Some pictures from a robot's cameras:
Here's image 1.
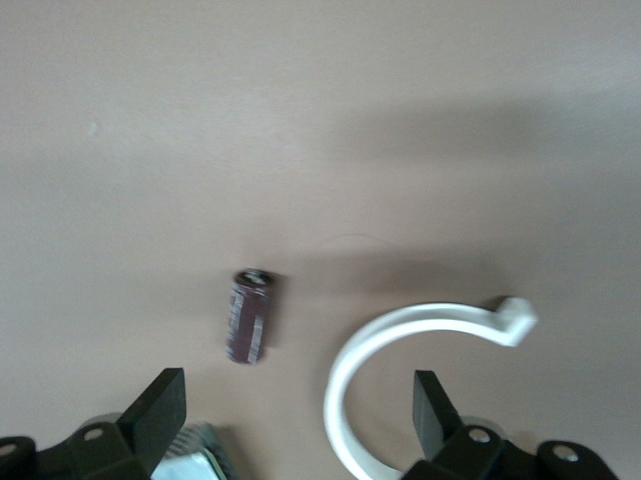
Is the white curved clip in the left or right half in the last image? right
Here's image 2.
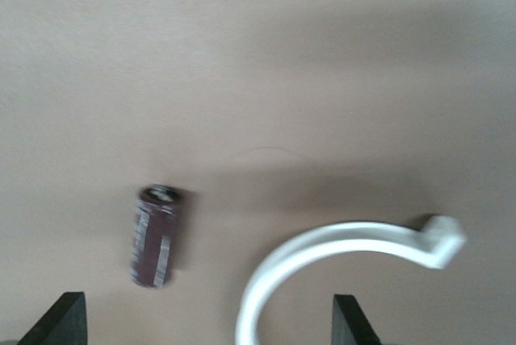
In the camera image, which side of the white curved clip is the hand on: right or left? left
